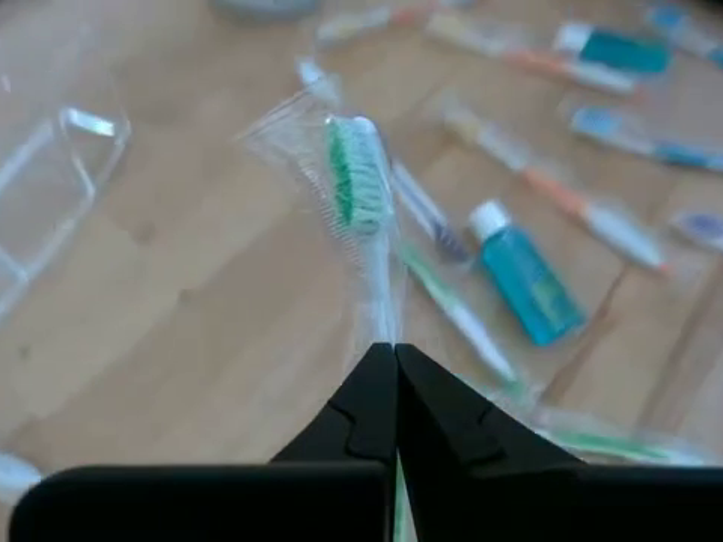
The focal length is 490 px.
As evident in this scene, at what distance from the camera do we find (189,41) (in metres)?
0.373

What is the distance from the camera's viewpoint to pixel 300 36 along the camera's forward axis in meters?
0.390

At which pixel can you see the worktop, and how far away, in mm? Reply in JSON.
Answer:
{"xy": [163, 347], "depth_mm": 259}

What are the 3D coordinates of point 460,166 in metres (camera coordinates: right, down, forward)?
(0.069, -0.073, 0.344)

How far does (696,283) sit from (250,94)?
330 millimetres

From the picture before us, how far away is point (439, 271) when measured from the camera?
0.300 metres

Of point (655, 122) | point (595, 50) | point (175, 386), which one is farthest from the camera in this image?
point (595, 50)

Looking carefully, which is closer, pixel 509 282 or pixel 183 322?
pixel 183 322

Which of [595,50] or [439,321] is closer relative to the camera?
[439,321]

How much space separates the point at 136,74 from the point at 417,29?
0.228 meters

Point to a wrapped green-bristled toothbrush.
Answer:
(357,181)

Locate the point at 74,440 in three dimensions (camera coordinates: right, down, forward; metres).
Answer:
(-0.140, 0.083, 0.231)

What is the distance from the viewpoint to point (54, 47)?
13.94 inches

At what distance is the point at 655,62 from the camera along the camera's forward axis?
0.425 m

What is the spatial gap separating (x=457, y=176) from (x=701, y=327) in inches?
7.01

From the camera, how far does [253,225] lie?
0.989ft

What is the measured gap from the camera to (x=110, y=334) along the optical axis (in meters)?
0.258

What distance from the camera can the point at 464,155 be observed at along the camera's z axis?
349 mm

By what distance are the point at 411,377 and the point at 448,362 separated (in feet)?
0.634
